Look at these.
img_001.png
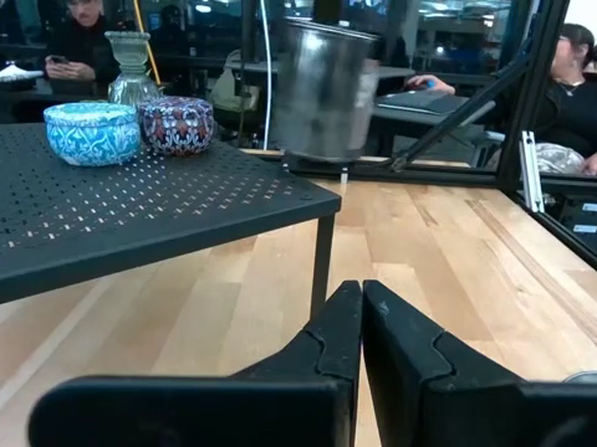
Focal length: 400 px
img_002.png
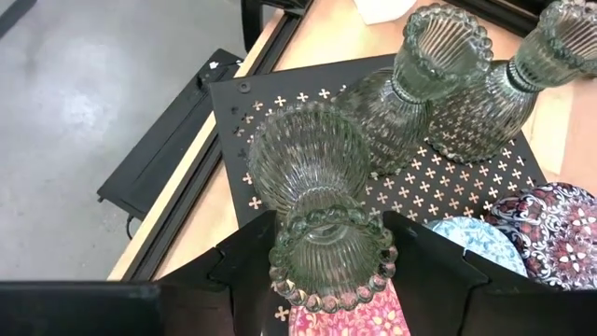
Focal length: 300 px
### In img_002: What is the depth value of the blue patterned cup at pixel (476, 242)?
15.5 cm

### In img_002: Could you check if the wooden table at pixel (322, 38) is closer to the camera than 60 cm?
yes

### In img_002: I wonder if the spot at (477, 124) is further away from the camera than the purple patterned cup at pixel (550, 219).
yes

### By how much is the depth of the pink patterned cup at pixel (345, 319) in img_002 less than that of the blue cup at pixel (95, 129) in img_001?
15.5 cm

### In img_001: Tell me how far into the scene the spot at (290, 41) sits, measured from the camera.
30.4 cm

